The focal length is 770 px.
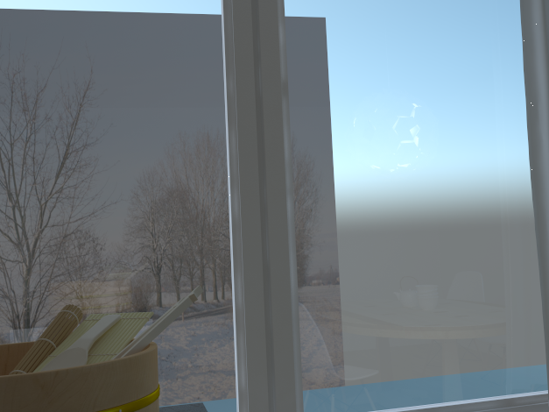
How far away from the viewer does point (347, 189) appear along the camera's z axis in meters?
2.65

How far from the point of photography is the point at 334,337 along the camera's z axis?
2.62 m

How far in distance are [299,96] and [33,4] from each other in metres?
0.90

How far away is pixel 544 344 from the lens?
9.06 ft

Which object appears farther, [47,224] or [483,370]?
[483,370]

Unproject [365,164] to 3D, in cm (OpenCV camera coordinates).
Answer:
(32, -14, 267)

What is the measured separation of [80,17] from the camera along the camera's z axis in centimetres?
251

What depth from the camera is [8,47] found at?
8.09 ft

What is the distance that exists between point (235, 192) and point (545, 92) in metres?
1.14

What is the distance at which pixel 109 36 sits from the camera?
8.30 feet

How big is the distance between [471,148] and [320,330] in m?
0.85

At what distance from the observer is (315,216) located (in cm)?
263

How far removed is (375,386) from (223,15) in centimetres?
134

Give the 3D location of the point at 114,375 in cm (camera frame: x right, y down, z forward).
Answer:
(-20, 21, 102)

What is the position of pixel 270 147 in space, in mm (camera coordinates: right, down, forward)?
(-14, -194, 2575)

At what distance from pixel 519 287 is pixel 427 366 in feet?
1.46

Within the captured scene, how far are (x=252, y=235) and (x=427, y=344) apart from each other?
723 millimetres

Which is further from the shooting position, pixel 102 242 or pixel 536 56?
pixel 536 56

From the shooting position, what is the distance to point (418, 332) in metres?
2.67

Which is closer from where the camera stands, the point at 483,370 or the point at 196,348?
the point at 196,348

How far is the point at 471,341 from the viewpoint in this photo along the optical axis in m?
2.71
